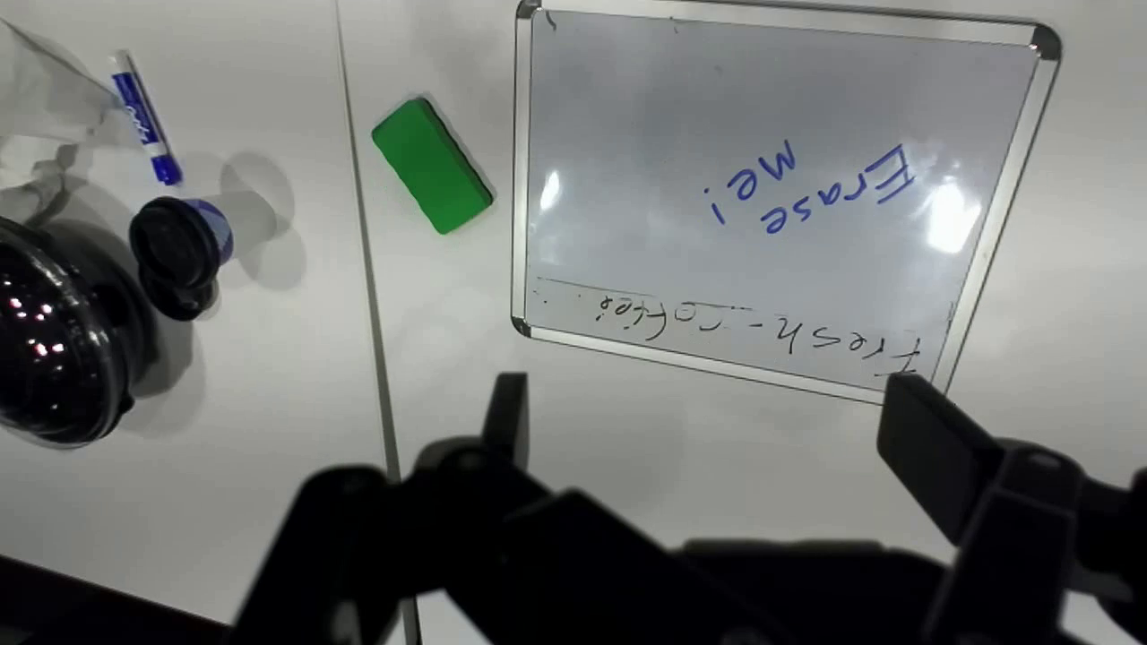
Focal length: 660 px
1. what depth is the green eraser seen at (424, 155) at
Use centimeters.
around 54.3 cm
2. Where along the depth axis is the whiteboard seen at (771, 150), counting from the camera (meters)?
around 0.482 m
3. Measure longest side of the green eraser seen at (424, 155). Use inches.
around 4.1 in
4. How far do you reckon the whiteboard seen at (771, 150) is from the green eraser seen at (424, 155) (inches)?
around 10.8 in
